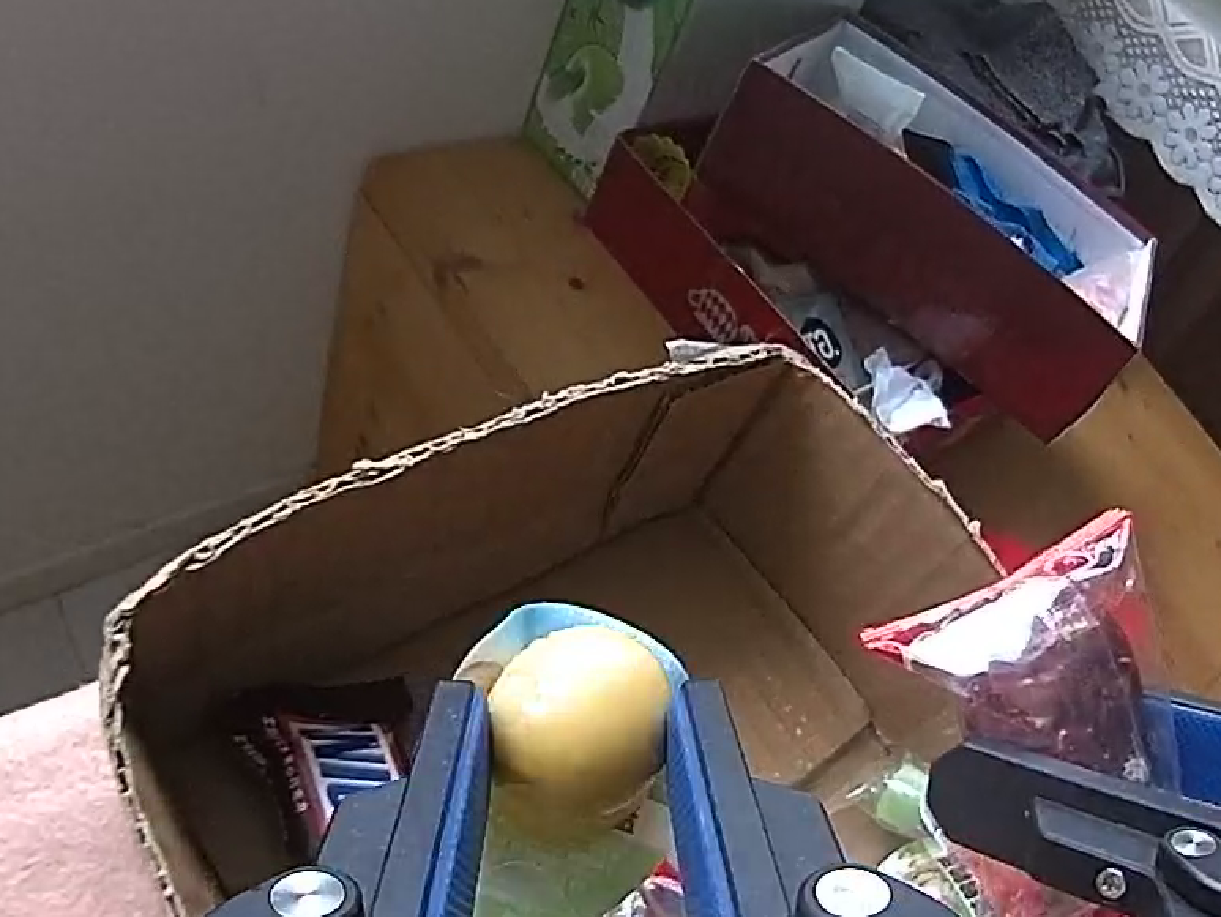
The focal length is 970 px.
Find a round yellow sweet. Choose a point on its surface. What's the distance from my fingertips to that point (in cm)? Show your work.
Where the fingertips would meet: at (575, 714), depth: about 13.1 cm
Round yellow sweet: at (582, 696), depth: about 12.0 cm
Ahead = object depth - fingertip depth = 12.0 - 13.1 = -1.1 cm
Right of the fingertips: about 0.1 cm
Down from the fingertips: about -0.5 cm
Straight-line distance = sqrt(ahead^2 + right^2 + down^2) = sqrt((-1.1)^2 + 0.1^2 + (-0.5)^2) = 1.2 cm
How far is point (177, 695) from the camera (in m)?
0.167
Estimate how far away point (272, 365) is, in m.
0.829
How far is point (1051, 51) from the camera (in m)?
0.794
